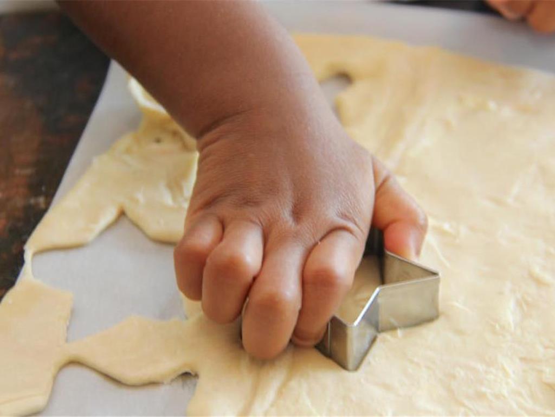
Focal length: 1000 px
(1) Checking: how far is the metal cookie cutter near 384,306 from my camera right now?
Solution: 338 mm
